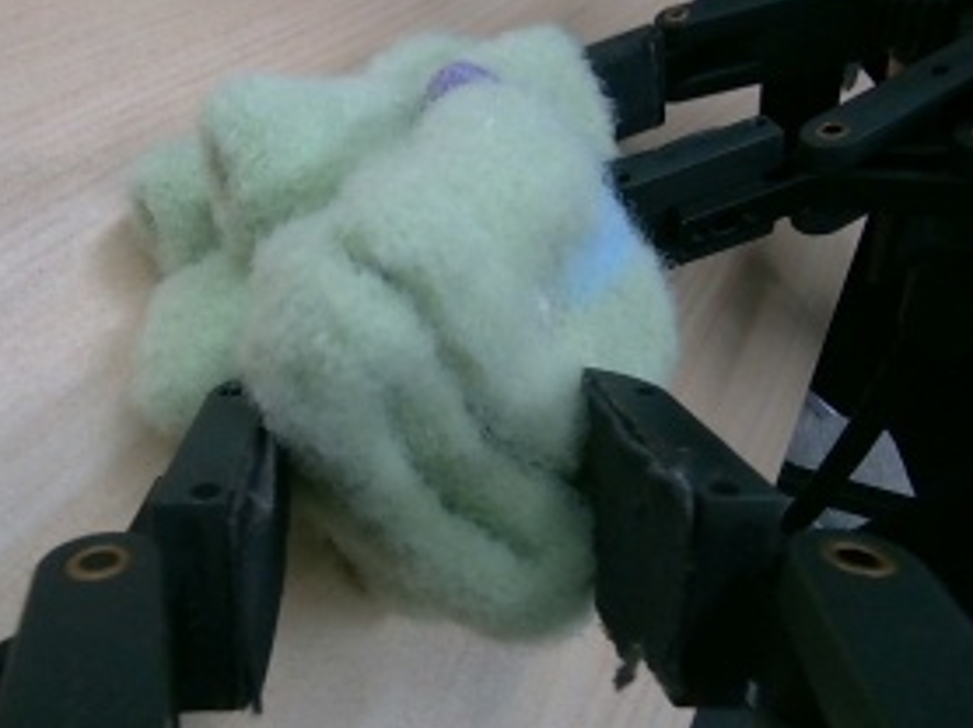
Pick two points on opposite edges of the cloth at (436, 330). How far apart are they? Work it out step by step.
Physical span ≈ 7.7 cm
Opposite edges: (141, 330), (677, 330)
Span in the image = 677 - 141 = 536 px
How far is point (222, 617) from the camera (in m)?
0.068
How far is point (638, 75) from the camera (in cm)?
17.4
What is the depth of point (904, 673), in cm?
5.1
